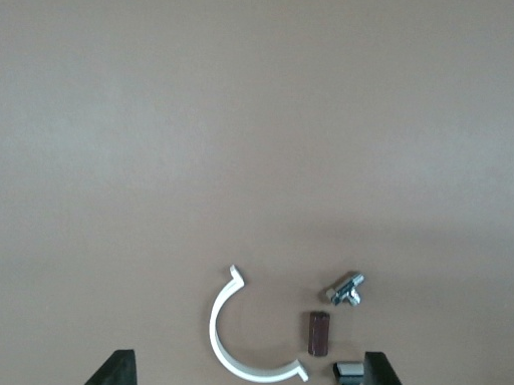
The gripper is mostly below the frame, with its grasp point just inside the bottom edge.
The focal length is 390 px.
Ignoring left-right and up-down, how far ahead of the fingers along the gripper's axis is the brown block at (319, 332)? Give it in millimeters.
396

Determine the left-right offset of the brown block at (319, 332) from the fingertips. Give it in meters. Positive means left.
-0.076

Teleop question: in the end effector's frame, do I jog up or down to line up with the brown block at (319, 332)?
down

